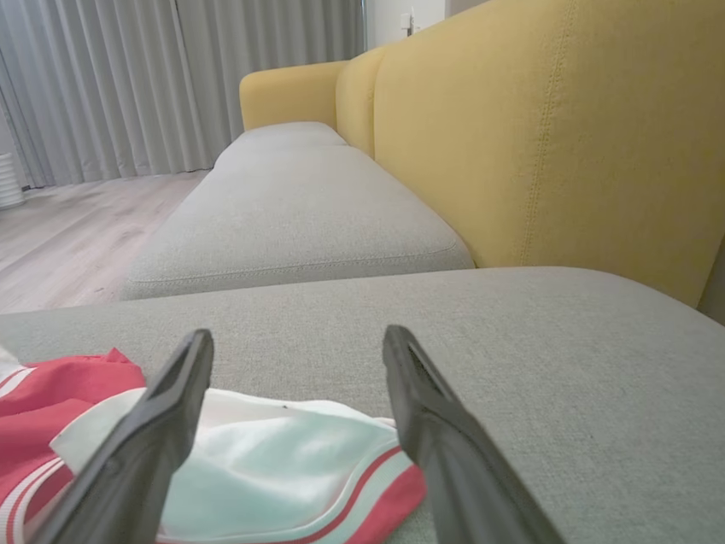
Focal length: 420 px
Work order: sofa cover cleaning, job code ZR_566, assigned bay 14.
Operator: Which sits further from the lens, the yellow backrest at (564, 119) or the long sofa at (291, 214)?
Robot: the long sofa
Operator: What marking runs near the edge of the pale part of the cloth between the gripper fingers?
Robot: A red stripe curves along near its edge.
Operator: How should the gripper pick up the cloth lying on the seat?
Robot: Pinch a raised fold of the fabric gently and lift it slowly so that it doesn't snag or slip.
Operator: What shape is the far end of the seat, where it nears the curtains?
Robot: Rounded at the corners
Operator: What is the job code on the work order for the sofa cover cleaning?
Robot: The job code is ZR_566.
